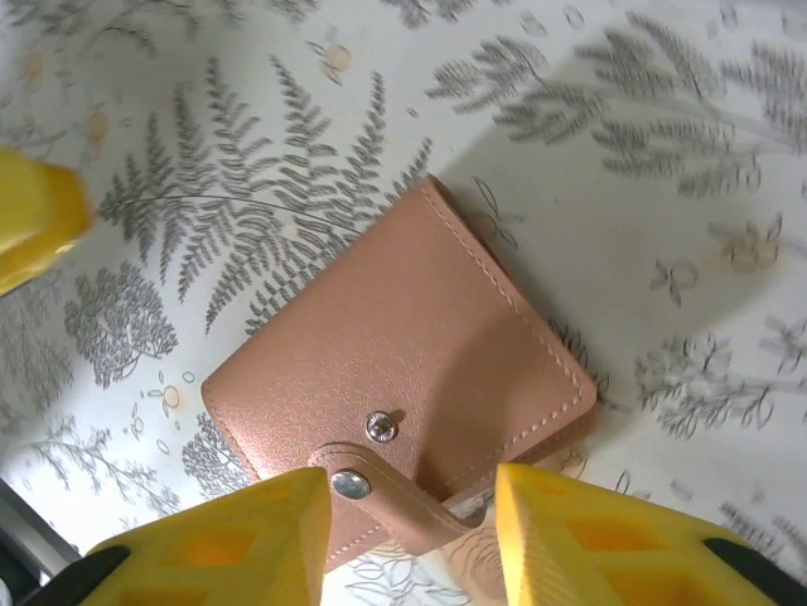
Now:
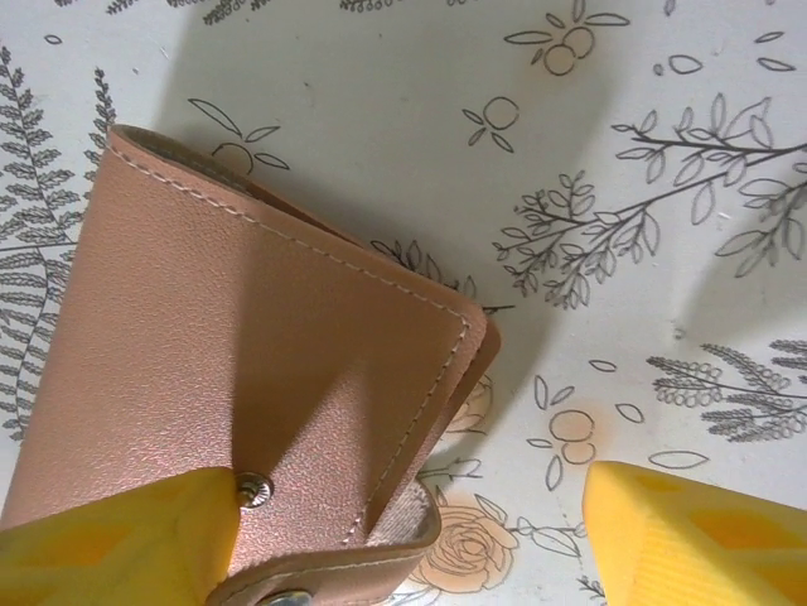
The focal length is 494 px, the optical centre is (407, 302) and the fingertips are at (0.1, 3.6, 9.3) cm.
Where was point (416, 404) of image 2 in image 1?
[519, 431]
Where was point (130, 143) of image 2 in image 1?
[434, 188]
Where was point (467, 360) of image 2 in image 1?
[568, 419]
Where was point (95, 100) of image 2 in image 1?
[416, 154]
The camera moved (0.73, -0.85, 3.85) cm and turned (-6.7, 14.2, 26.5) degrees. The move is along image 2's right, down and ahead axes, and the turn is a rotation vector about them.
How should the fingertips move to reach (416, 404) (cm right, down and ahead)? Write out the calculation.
Match in image 1: (519, 431)
Lens distortion: small
Without the rotation = (519, 431) rotated by (6.7, -14.2, -26.5) degrees = (428, 336)
Parallax in y = 336 - 404 = -68 px
Pixels from centre = 336 - 302 = 34 px
Depth = (focal length × move down - pixels from centre × move ahead) / parallax = (494 × (-0.85) - 34 × 3.85) / (-68) = (-419.9 - 130.9) / (-68) = -550.8 / (-68) = 8.1 cm
Right of the camera = (x - centre x) × depth / focal length = (416 - 407) × 8.1 / 494 = 0.1 cm
Down from the camera = (y - centre y) × depth / focal length = (404 - 302) × 8.1 / 494 = 1.7 cm
Offset = (right, down, depth) - fingertips = (0.1, 1.7, 8.1) - (0.1, 3.6, 9.3) = (0.0, -1.9, -1.2) cm
Between the fingers? no
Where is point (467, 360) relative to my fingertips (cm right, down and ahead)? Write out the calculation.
Match in image 1: (568, 419)
Lens distortion: small
Without the rotation = (568, 419) rotated by (6.7, -14.2, -26.5) degrees = (463, 305)
Parallax in y = 305 - 360 = -55 px
Pixels from centre = 305 - 302 = 3 px
Depth = (focal length × move down - pixels from centre × move ahead) / parallax = (494 × (-0.85) - 3 × 3.85) / (-55) = (-419.9 - 11.55) / (-55) = -431.45 / (-55) = 7.8 cm
Right of the camera = (x - centre x) × depth / focal length = (467 - 407) × 7.8 / 494 = 0.9 cm
Down from the camera = (y - centre y) × depth / focal length = (360 - 302) × 7.8 / 494 = 0.9 cm
Offset = (right, down, depth) - fingertips = (0.9, 0.9, 7.8) - (0.1, 3.6, 9.3) = (0.8, -2.7, -1.5) cm
Between the fingers? no
